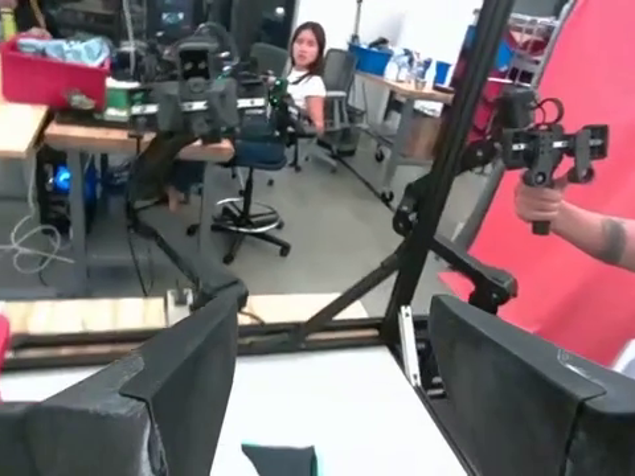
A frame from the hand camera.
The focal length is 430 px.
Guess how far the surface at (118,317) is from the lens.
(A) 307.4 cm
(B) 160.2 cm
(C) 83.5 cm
(C) 83.5 cm

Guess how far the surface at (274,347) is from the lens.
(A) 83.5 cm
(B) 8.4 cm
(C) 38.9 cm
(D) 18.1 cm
(A) 83.5 cm

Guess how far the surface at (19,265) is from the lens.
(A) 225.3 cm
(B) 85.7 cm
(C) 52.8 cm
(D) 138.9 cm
(A) 225.3 cm

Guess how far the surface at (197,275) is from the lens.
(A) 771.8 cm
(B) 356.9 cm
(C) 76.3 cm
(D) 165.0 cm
(C) 76.3 cm

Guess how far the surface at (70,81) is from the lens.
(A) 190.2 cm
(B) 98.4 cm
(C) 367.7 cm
(A) 190.2 cm

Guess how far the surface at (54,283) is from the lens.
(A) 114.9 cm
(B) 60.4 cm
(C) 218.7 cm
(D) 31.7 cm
(C) 218.7 cm

